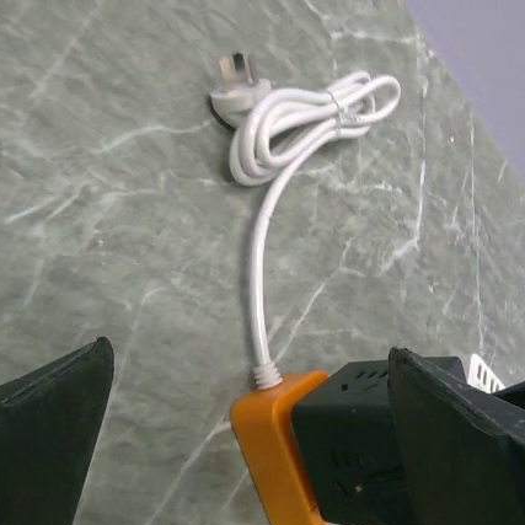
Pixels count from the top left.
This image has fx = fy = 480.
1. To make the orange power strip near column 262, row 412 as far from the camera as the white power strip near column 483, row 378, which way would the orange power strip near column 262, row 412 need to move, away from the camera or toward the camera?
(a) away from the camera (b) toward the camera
a
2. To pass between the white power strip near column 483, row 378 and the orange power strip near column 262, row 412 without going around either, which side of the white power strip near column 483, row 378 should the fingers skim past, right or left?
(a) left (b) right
a
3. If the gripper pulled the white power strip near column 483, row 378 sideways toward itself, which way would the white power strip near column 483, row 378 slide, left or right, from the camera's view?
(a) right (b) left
b
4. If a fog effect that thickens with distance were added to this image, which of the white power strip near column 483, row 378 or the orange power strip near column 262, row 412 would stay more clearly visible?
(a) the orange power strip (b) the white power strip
a
